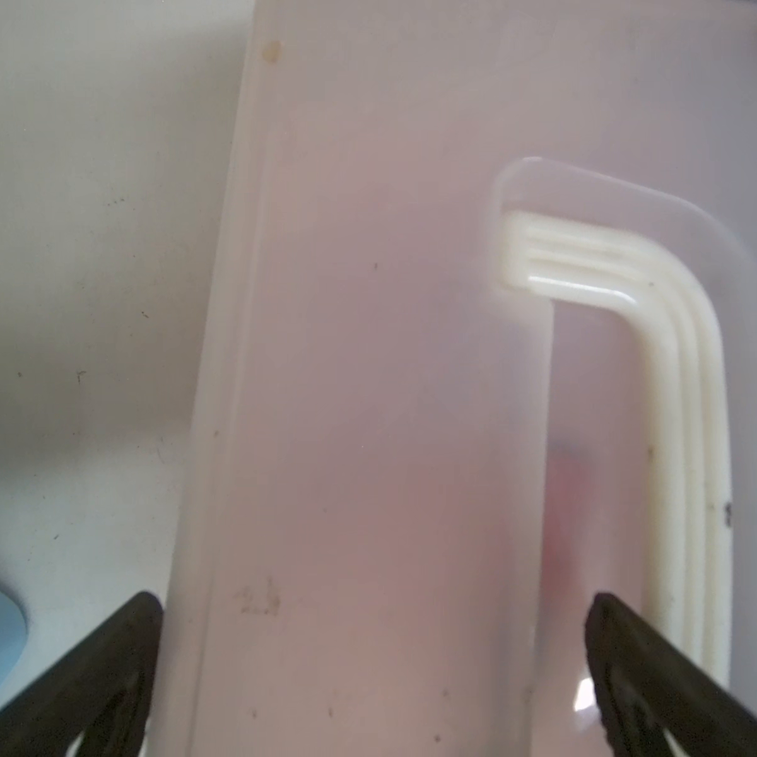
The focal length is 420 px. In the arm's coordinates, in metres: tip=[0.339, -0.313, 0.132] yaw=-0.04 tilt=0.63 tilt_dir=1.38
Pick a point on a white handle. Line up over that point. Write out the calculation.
White handle: at (686, 407)
Where the gripper would land: (376, 614)
Gap right in the image ≈ 0.065 m
Gap up in the image ≈ 0.043 m
Image right, in the arm's axes = (cos(yaw), sin(yaw)) = (cos(-0.04), sin(-0.04)) = (0.999, -0.040)
Image up, in the arm's axes = (-sin(yaw), cos(yaw)) = (0.040, 0.999)
Move = gap right × image right + gap up × image up = 0.065 × (0.999, -0.040) + 0.043 × (0.040, 0.999) = (0.067, 0.040) m
Goal = tip + move = (0.339, -0.313) + (0.067, 0.040) = (0.406, -0.273) m
Distance to move = √(0.067² + 0.040²) = 0.078 m
Already lined up (within 0.02 m)? 0.078 ≥ 0.02, so no
